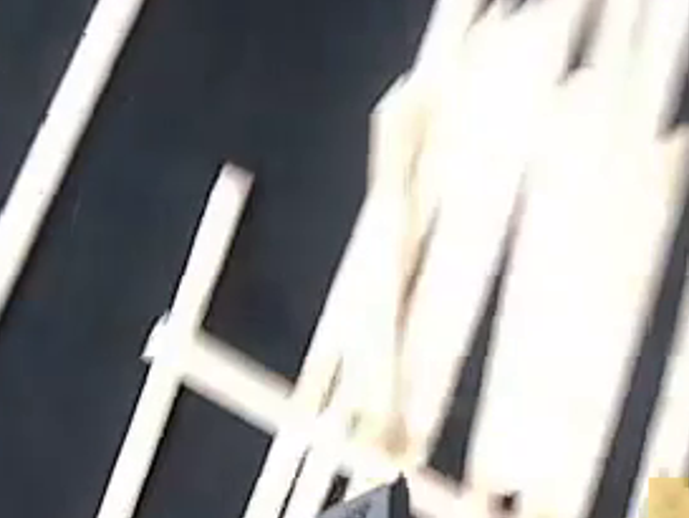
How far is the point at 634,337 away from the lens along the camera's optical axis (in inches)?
7.79

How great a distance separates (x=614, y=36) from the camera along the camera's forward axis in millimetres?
188

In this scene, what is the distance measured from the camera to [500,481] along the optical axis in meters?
0.207

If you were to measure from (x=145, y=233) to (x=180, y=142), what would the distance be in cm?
1.7

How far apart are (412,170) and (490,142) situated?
1.4cm

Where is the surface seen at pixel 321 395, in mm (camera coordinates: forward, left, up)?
(206, 4, -24)

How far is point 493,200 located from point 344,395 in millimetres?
44

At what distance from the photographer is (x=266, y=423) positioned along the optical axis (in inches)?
8.21

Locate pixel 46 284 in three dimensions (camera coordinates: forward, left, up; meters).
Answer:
(0.208, 0.052, -0.005)

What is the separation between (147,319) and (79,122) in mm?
35

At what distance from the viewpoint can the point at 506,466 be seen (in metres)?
0.206

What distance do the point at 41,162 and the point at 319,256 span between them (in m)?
0.049

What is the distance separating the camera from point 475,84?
19.2cm

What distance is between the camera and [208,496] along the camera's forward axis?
21.3 centimetres

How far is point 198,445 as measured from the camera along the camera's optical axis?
0.211 m

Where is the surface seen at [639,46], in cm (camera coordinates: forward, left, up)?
(18.7, -4.8, 3.5)

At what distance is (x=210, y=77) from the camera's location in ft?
0.647
